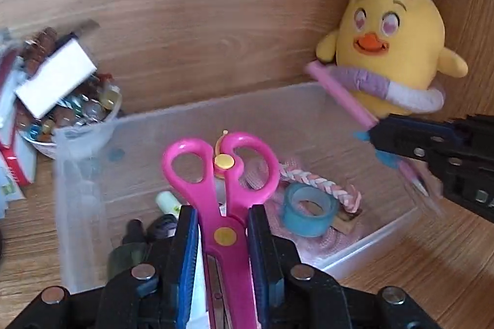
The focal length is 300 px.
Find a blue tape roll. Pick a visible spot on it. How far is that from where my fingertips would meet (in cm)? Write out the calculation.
Where the fingertips would meet: pixel (223, 217), depth ≈ 13.1 cm
Blue tape roll: pixel (303, 224), depth ≈ 19.0 cm
Forward = object depth - fingertip depth = 19.0 - 13.1 = 5.9 cm
Right of the fingertips ≈ 5.4 cm
Down from the fingertips ≈ 2.1 cm
Distance = √(forward² + right² + down²) = √(5.9² + 5.4² + 2.1²) = 8.3 cm
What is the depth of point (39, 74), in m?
0.217
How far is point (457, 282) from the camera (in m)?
0.189
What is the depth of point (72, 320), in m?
0.061
